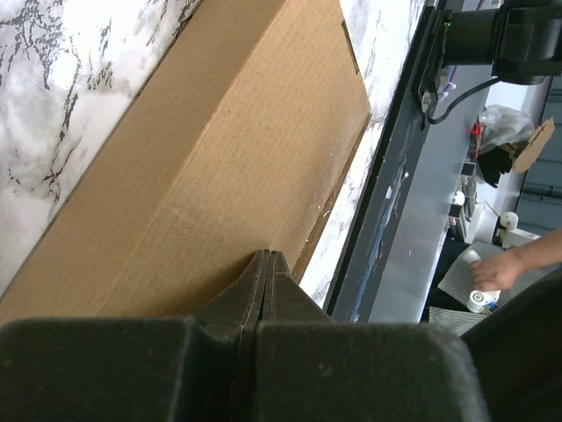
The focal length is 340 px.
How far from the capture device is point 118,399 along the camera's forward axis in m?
0.029

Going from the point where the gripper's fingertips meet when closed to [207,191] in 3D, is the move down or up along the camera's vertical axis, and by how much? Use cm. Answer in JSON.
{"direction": "up", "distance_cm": 2.7}

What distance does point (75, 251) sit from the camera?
0.104 m

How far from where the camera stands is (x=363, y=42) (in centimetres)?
28.7

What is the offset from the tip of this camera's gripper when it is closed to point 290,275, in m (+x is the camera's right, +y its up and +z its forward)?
(0.009, -0.001, -0.037)

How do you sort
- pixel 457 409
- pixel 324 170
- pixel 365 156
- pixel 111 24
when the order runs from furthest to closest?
pixel 365 156 > pixel 324 170 > pixel 111 24 > pixel 457 409

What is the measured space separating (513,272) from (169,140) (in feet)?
3.201

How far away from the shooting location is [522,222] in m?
2.129

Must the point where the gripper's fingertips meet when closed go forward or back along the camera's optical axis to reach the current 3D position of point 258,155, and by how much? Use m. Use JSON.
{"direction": "back", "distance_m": 0.020}

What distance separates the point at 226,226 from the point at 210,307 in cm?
4.2

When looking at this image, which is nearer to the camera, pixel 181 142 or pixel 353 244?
pixel 181 142

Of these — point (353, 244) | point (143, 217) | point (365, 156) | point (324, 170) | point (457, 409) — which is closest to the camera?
point (457, 409)

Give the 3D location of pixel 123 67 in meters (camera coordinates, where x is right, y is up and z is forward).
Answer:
(-0.062, 0.057, 0.132)

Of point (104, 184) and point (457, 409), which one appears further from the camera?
point (104, 184)

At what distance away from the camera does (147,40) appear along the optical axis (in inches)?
5.39

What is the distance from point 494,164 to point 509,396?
1.893 m

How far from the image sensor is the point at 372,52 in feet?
1.008

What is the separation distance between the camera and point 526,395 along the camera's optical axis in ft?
0.354

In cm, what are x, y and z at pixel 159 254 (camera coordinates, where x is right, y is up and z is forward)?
(-3.7, -1.2, 10.1)

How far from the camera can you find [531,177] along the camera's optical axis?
6.877 feet

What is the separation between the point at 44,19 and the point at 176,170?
0.217ft

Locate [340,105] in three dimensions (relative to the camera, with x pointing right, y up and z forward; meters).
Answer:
(0.029, 0.055, 0.173)

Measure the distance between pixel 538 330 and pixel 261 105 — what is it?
0.121 meters

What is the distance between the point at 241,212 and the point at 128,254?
0.045 meters

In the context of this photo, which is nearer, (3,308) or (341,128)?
(3,308)

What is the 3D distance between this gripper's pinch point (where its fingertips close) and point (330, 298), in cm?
24.2

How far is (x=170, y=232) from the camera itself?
0.103 metres
